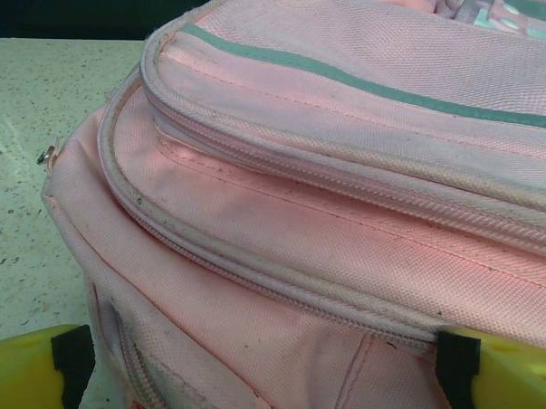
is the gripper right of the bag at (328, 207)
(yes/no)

No.

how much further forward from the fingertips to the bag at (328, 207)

2.7cm.

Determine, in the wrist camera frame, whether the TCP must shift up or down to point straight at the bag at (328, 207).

Up.

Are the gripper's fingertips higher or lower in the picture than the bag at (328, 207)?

Lower.

